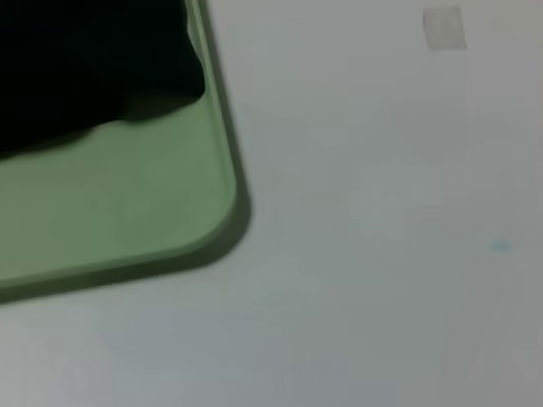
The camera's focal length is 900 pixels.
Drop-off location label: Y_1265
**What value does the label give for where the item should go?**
The label gives Y_1265.

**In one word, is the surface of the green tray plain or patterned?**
Plain

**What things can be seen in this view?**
A green tray, a black item on it, a pale surface, a small greyish patch and a faint teal mark.

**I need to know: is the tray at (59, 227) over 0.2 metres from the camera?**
Yes

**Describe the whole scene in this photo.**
A green tray with a rounded corner sits on a pale, whitish surface, with a dark black item lying on it at the upper left. The rest of the surface is mostly bare, apart from a small greyish patch near the top right and a faint teal mark on the right. The picture is slightly blurry.

